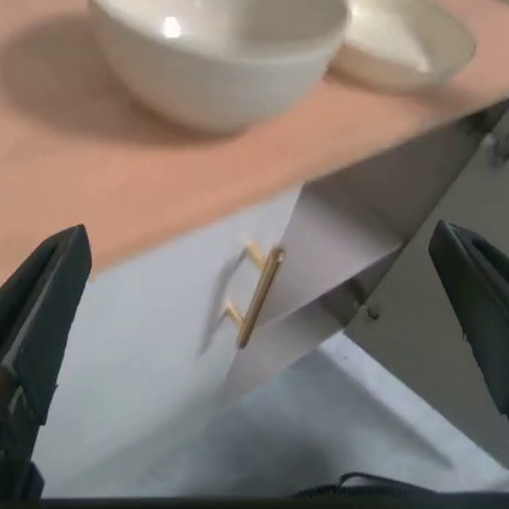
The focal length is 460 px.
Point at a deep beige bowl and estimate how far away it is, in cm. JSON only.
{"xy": [219, 61], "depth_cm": 20.2}
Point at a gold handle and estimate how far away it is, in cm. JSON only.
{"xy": [269, 262], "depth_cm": 34.8}
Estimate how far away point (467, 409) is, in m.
0.837
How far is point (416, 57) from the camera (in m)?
0.388
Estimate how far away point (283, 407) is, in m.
0.959
